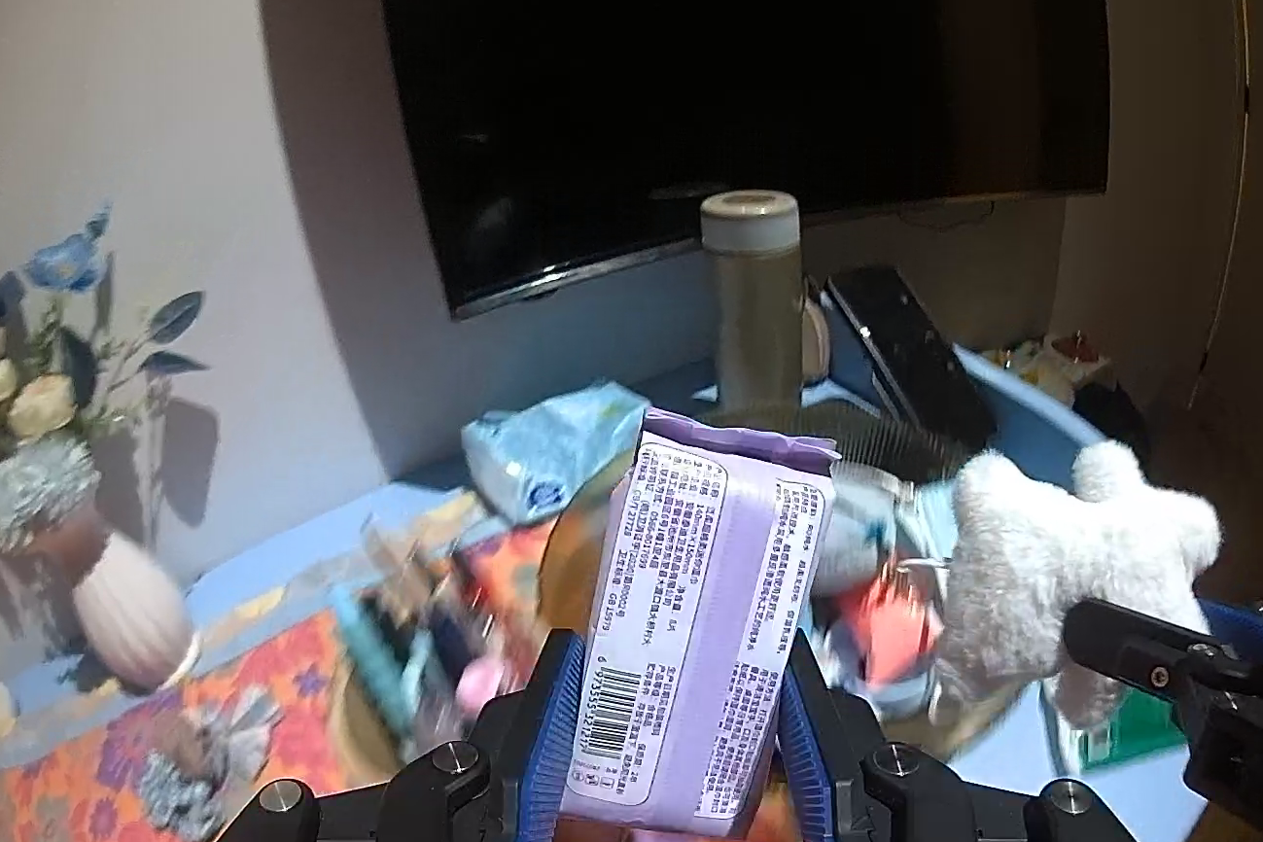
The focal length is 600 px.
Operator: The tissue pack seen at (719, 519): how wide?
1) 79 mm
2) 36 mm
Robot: 2
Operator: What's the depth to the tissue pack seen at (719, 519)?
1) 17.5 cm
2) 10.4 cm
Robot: 2
